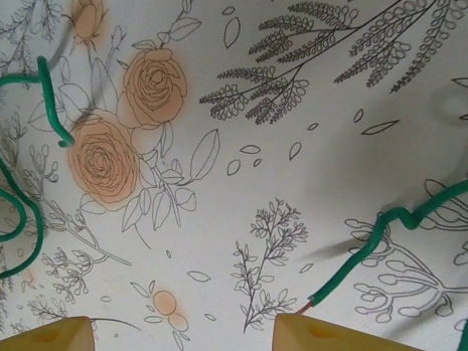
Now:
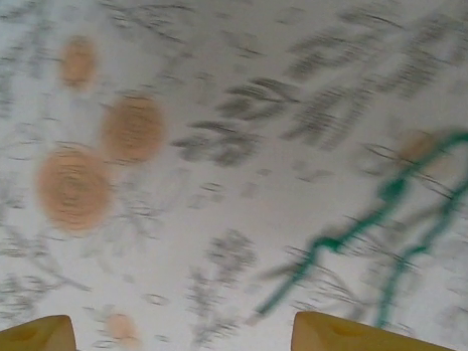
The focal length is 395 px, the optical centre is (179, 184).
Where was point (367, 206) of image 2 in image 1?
[460, 166]
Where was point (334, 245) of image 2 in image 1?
[411, 219]
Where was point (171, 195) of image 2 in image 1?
[204, 161]
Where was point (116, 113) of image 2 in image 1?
[134, 69]
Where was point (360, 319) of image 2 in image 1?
[445, 308]
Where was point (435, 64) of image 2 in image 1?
out of view
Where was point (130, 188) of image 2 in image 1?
[159, 156]
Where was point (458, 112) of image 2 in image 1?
out of view
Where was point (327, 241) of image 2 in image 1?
[402, 214]
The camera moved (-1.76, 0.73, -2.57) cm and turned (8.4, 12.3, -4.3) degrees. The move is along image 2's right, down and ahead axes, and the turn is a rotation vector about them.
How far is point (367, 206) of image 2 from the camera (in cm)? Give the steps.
Match in image 1: (460, 166)
Lens distortion: small
With the camera's turn undone = (460, 166) rotated by (-8.4, -12.3, 4.3) degrees = (348, 239)
Shift in y = 239 - 206 = 33 px
Pixels from centre = 239 - 184 = 55 px
Depth = (focal length * move down - pixels from centre * move ahead) / shift = (395 * 0.73 - 55 * (-2.57)) / 33 = (288.35 - (-141.35)) / 33 = 429.7 / 33 = 13.0 cm
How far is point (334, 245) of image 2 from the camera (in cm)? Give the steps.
Match in image 1: (411, 219)
Lens distortion: small
With the camera's turn undone = (411, 219) rotated by (-8.4, -12.3, 4.3) degrees = (308, 286)
Shift in y = 286 - 245 = 41 px
Pixels from centre = 286 - 184 = 102 px
Depth = (focal length * move down - pixels from centre * move ahead) / shift = (395 * 0.73 - 102 * (-2.57)) / 41 = (288.35 - (-262.14)) / 41 = 550.49 / 41 = 13.4 cm
